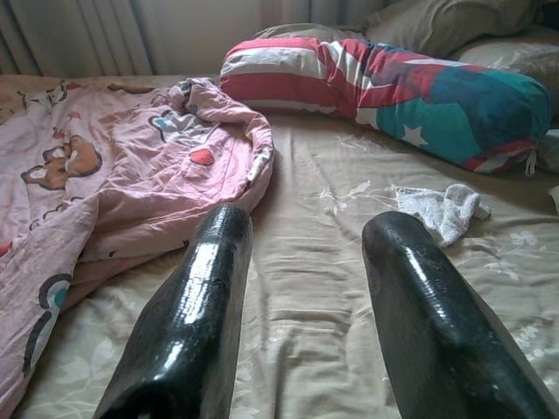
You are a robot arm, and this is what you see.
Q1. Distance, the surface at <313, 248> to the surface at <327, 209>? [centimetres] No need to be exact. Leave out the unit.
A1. 11

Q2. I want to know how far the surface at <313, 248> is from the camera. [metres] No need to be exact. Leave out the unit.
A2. 0.60

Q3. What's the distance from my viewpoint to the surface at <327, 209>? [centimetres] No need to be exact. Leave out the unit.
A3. 68

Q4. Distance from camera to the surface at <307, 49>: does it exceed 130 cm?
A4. Nope

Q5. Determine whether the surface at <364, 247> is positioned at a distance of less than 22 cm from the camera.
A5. Yep

